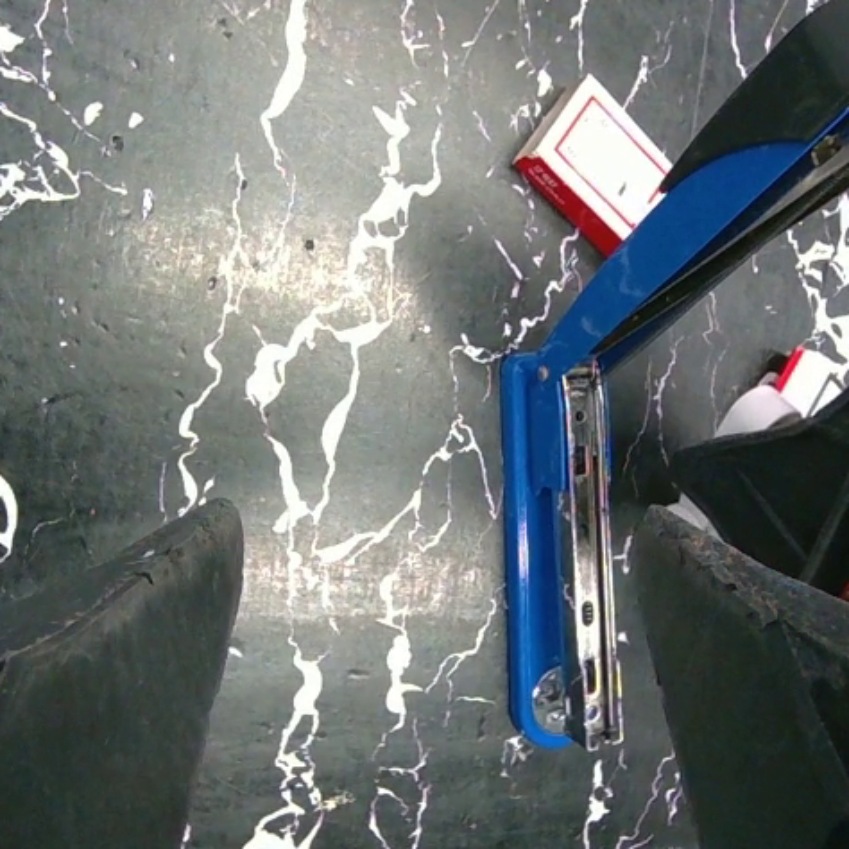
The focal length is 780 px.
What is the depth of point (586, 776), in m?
0.318
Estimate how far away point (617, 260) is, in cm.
22.4
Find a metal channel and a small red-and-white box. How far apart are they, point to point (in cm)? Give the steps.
Metal channel: pixel (591, 665), depth ~ 27.7 cm
Small red-and-white box: pixel (591, 162), depth ~ 27.6 cm
Gap across the image ~ 18.0 cm
Depth gap = 27.7 - 27.6 = 0.1 cm
Straight-line distance = sqrt(gap across the image**2 + depth gap**2) = sqrt(18.0**2 + 0.1**2) = 18.0 cm
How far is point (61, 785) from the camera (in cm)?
8.0
